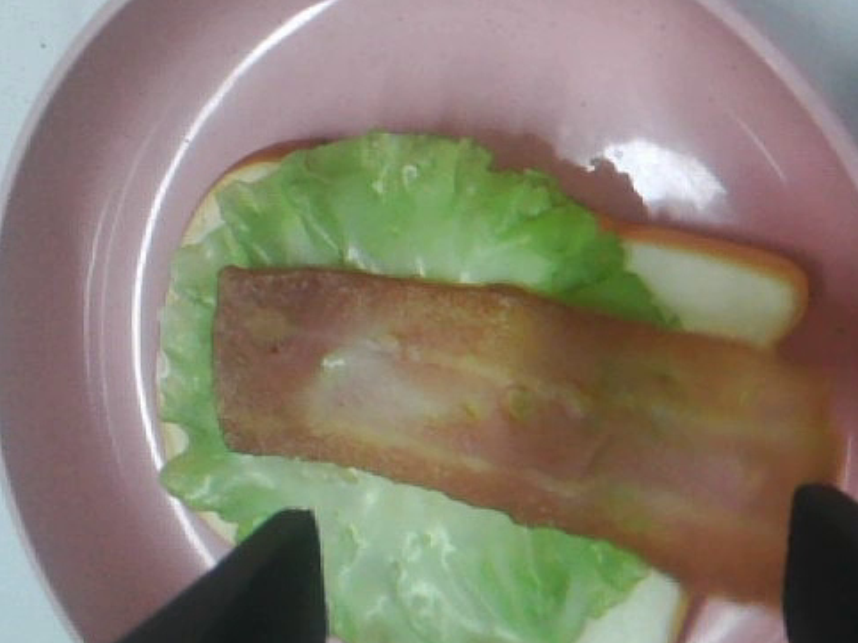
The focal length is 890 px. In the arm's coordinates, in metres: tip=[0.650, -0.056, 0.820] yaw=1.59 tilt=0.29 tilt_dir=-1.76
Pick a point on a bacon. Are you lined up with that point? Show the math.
Bacon: pixel (663, 442)
Where the gripper would land: (604, 426)
Offset right in the image ≈ 0.011 m
Offset up in the image ≈ -0.002 m
Image right, in the arm's axes = (cos(yaw), sin(yaw)) = (cos(1.59), sin(1.59)) = (-0.019, 1.000)
Image up, in the arm's axes = (-sin(yaw), cos(yaw)) = (-1.000, -0.019)
Move = offset right × image right + offset up × image up = 0.011 × (-0.019, 1.000) + (-0.002) × (-1.000, -0.019) = (0.002, 0.011) m
Goal = tip + move = (0.650, -0.056) + (0.002, 0.011) = (0.652, -0.045) m
Distance to move = √(0.002² + 0.011²) = 0.011 m
Lined up (within 0.02 m)? 0.011 < 0.02, so yes
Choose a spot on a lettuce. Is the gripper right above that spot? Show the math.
Lettuce: pixel (433, 576)
Where the gripper would land: (604, 426)
Offset right in the image ≈ -0.034 m
Offset up in the image ≈ -0.038 m
Image right, in the arm's axes = (cos(yaw), sin(yaw)) = (cos(1.59), sin(1.59)) = (-0.019, 1.000)
Image up, in the arm's axes = (-sin(yaw), cos(yaw)) = (-1.000, -0.019)
Move = offset right × image right + offset up × image up = -0.034 × (-0.019, 1.000) + (-0.038) × (-1.000, -0.019) = (0.039, -0.033) m
Goal = tip + move = (0.650, -0.056) + (0.039, -0.033) = (0.689, -0.089) m
Distance to move = √(0.039² + (-0.033)²) = 0.051 m
Lined up (within 0.02 m)? 0.051 ≥ 0.02, so no
